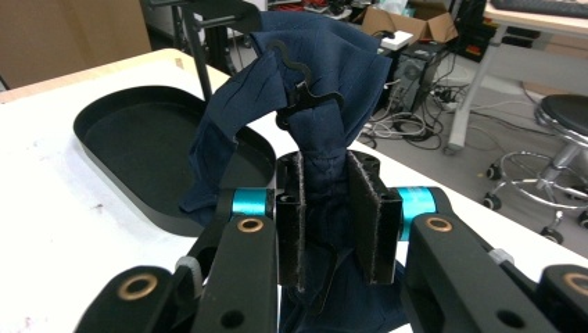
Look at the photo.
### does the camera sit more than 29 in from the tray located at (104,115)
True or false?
false

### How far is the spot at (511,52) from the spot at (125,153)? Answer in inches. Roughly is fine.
67 in

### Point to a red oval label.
no red oval label in view

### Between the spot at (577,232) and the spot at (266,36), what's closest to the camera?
the spot at (266,36)

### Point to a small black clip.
(305,100)

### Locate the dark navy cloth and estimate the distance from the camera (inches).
(315,68), 4 in

